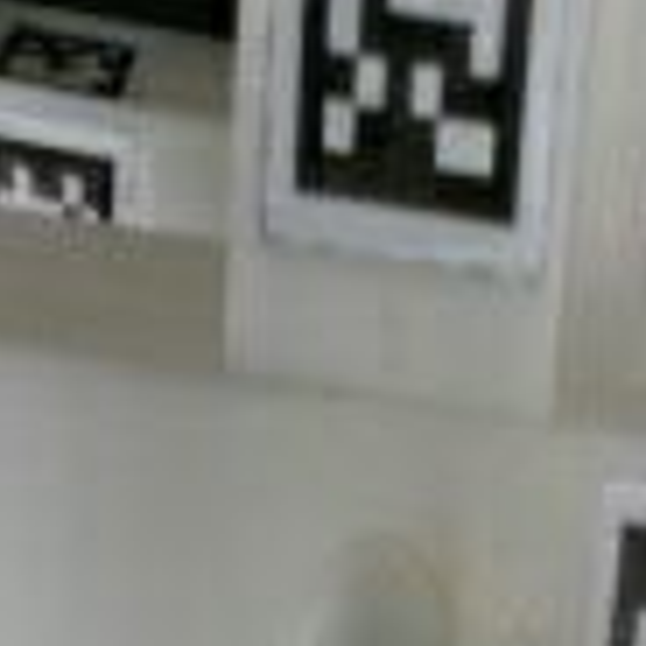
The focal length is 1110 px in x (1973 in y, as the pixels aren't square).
For the point at <59, 593> and the point at <52, 45>, which is farther from the camera? Tell me briefly.
Answer: My answer is the point at <52, 45>.
Ranking the point at <186, 228> and the point at <614, 207> by distance from the camera, which comes out farther? Tell me briefly.
Answer: Looks like the point at <186, 228>.
Determine whether the point at <565, 438> or the point at <129, 136> is closer to the camera. Tell me briefly.
Answer: Going with the point at <565, 438>.
What is the distance between the camera and the point at <354, 165> in centimetres? Tell me briefly.
Answer: 9.7 centimeters from the camera.
If you measured straight from the point at <59, 593> to the point at <354, 165> with a ruler, what would you get in centimetres? Tell me briefly.
Answer: Close to 3.4 centimeters.
